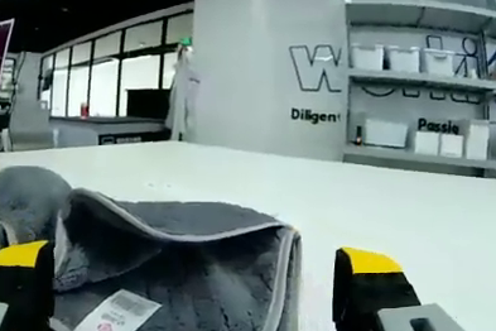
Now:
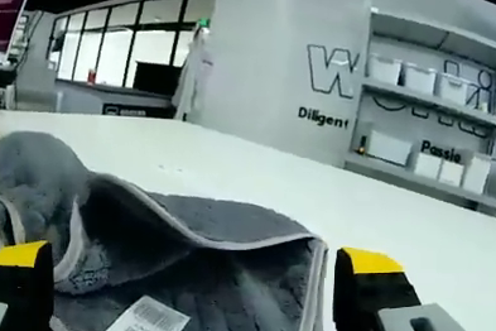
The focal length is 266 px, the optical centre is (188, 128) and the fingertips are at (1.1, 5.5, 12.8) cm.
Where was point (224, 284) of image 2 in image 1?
[194, 275]
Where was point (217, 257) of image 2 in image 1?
[186, 251]
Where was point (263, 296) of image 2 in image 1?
[233, 283]
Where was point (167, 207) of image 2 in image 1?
[131, 210]
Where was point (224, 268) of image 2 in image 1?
[193, 261]
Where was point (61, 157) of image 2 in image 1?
[49, 182]
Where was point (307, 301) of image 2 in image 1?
[276, 285]
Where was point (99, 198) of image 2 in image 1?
[78, 212]
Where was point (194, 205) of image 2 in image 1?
[160, 208]
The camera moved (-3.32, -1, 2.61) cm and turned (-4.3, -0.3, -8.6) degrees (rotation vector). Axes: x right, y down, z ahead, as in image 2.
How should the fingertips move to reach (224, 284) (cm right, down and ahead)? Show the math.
Same point in image 1: (194, 275)
Lens distortion: too large to triangulate
Estimated depth ~ 15.4 cm
Right of the camera ~ 2.3 cm
Down from the camera ~ 10.4 cm
Offset = (right, down, depth) - fingertips = (2.3, 10.4, 15.4) - (1.1, 5.5, 12.8) = (1.2, 4.9, 2.6) cm
Is that point where the fingertips would close? no
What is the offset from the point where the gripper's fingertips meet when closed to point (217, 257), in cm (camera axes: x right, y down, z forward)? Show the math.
Same point in image 1: (186, 251)
Lens distortion: too large to triangulate
Estimated depth ~ 17.9 cm
Right of the camera ~ 2.1 cm
Down from the camera ~ 9.5 cm
Offset = (right, down, depth) - fingertips = (2.1, 9.5, 17.9) - (1.1, 5.5, 12.8) = (1.0, 4.0, 5.1) cm
Is that point where the fingertips would close? no
